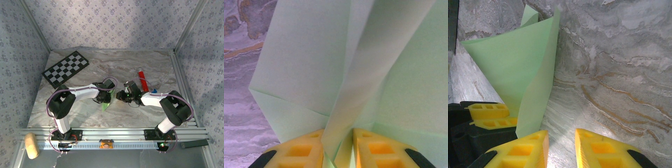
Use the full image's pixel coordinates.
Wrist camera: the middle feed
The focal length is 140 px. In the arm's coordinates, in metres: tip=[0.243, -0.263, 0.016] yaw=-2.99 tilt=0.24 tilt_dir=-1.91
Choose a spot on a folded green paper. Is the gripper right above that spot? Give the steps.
Folded green paper: at (311, 63)
Going straight down, the gripper lands at: (339, 135)
Offset right in the image ≈ -0.016 m
Offset up in the image ≈ 0.049 m
Image right, in the arm's axes = (cos(yaw), sin(yaw)) = (cos(-2.99), sin(-2.99)) = (-0.989, -0.151)
Image up, in the arm's axes = (-sin(yaw), cos(yaw)) = (0.151, -0.989)
Move = offset right × image right + offset up × image up = -0.016 × (-0.989, -0.151) + 0.049 × (0.151, -0.989) = (0.023, -0.046) m
Goal = tip + move = (0.243, -0.263) + (0.023, -0.046) = (0.266, -0.309) m
Distance to move = √(0.023² + (-0.046)²) = 0.051 m
Lined up (within 0.02 m)? 0.051 ≥ 0.02, so no
